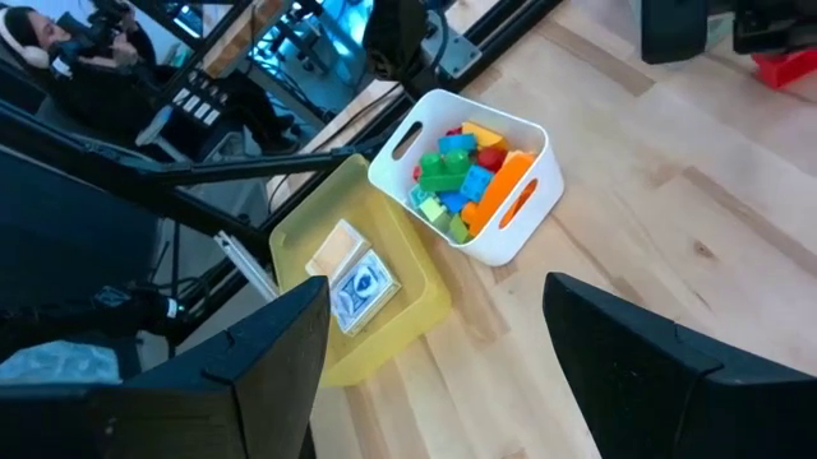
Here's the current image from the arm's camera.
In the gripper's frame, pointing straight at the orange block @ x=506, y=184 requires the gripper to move down.
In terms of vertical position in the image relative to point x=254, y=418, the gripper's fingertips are further up.
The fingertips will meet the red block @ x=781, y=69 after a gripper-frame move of 0.298 meters right, 0.058 meters up and 0.268 meters forward.
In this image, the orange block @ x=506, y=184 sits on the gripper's right.
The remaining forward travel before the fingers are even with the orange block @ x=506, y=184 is 0.283 meters.
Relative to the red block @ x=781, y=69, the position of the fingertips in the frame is lower.
